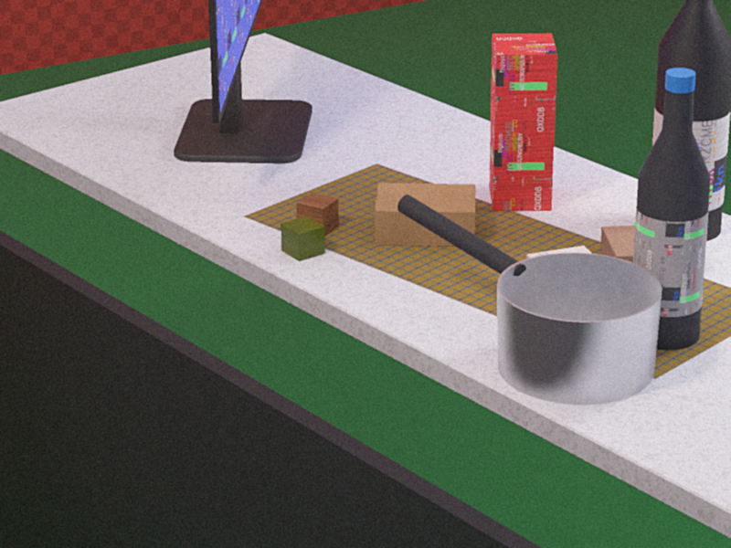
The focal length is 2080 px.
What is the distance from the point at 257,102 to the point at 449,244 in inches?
21.10

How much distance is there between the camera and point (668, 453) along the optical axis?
2035 millimetres

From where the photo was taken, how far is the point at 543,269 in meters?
2.235

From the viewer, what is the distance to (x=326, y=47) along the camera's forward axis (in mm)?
5333

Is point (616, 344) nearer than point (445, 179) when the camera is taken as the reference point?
Yes

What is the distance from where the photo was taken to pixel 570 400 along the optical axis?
212.4cm

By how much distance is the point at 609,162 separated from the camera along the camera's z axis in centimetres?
460.7

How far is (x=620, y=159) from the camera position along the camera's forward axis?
15.163ft

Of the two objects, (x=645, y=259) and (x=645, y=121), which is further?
(x=645, y=121)

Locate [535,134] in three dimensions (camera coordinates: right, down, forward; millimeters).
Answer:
(208, -170, 2538)

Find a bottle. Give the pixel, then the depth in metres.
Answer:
(674, 216), 2.169 metres

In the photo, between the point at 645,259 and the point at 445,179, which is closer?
the point at 645,259

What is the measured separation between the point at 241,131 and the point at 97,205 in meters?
1.635

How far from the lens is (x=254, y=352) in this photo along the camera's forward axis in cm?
377.7

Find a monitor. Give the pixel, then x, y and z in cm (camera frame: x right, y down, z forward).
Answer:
[242, 118], at (-16.8, -21.3, 284.5)

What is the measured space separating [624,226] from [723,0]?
335.4 cm

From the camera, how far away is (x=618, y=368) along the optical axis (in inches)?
83.26

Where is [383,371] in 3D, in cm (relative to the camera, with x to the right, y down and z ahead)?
(3.2, 17.3, 370.6)

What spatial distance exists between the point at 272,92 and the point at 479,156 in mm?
377
